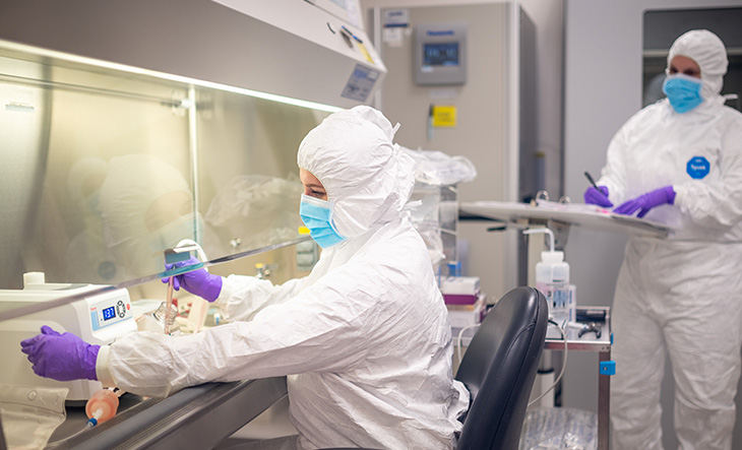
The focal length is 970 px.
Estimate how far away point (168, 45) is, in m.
1.797
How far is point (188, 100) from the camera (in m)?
2.248
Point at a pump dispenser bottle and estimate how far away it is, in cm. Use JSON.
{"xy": [553, 279], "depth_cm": 247.9}
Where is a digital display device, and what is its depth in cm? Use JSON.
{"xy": [440, 54], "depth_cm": 349.0}
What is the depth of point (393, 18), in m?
3.535
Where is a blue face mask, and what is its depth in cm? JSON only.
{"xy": [319, 221], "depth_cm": 201.1}
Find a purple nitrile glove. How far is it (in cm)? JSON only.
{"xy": [61, 356], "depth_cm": 169.2}
